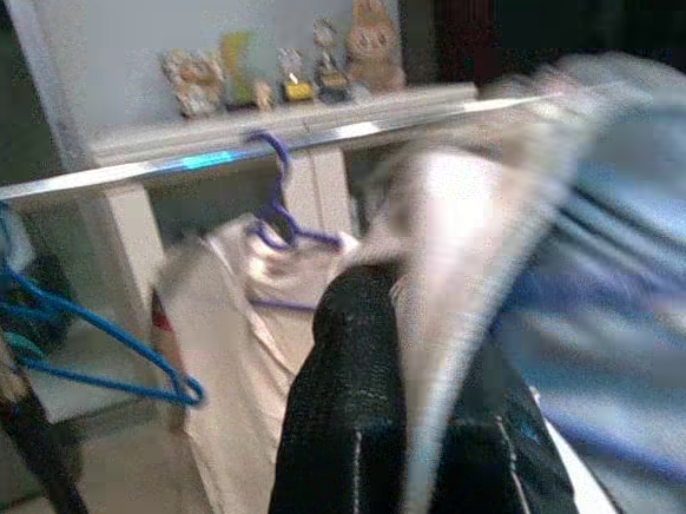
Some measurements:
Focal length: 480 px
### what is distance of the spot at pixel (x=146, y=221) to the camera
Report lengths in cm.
I'd estimate 84.7 centimetres.

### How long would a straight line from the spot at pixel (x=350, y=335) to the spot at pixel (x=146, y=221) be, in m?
Somewhere around 0.859 metres.

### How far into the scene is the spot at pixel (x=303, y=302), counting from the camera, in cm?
Roughly 47.4 centimetres from the viewpoint.

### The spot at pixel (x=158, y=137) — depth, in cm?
That's 81.5 centimetres.

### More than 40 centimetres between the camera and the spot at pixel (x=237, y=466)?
yes

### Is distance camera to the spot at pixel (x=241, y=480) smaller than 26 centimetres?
no

